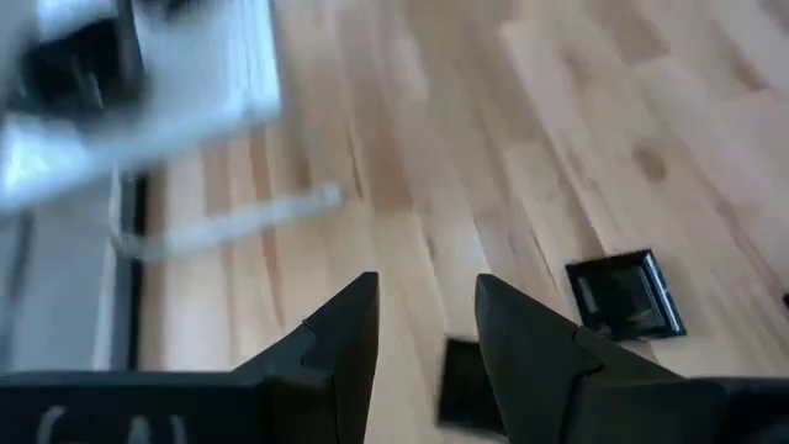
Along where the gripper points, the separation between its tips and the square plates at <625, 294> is 15.6 centimeters.
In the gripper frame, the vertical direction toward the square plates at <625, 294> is down.
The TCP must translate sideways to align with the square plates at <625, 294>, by 15.4 centimeters right.
